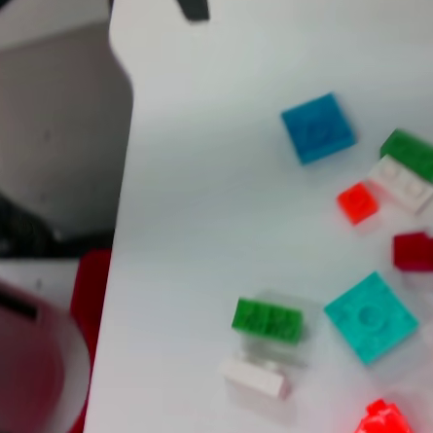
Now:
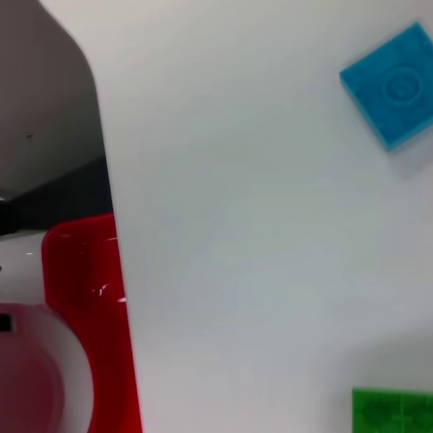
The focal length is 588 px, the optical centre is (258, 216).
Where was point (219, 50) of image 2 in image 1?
[215, 92]
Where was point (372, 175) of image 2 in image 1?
[289, 179]
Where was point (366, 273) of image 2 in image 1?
[271, 237]
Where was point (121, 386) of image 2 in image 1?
hidden
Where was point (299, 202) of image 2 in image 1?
[240, 188]
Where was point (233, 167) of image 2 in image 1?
[205, 161]
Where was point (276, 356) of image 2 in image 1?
[202, 278]
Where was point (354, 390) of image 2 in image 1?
[243, 301]
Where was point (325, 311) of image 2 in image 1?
[240, 256]
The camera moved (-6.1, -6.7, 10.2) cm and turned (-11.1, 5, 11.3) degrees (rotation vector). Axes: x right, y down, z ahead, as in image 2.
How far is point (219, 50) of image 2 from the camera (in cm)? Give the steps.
Same point in image 1: (215, 92)
Lens distortion: small
With the camera's turn undone = (215, 92) rotated by (11.1, -5, -11.3) degrees = (122, -18)
Parallax in x = 122 - 219 = -97 px
Pixels from centre = 122 - 258 = -136 px
Depth = (focal length * move right - pixels from centre * move ahead) / parallax = (588 * (-6.1) - (-136) * 10.2) / (-97) = (-3586.8 - (-1387.2)) / (-97) = -2199.6 / (-97) = 22.7 cm
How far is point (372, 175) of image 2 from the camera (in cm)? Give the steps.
Same point in image 1: (289, 179)
Lens distortion: small
With the camera's turn undone = (289, 179) rotated by (11.1, -5, -11.3) degrees = (218, 62)
Parallax in x = 218 - 372 = -154 px
Pixels from centre = 218 - 258 = -40 px
Depth = (focal length * move right - pixels from centre * move ahead) / parallax = (588 * (-6.1) - (-40) * 10.2) / (-154) = (-3586.8 - (-408)) / (-154) = -3178.8 / (-154) = 20.6 cm
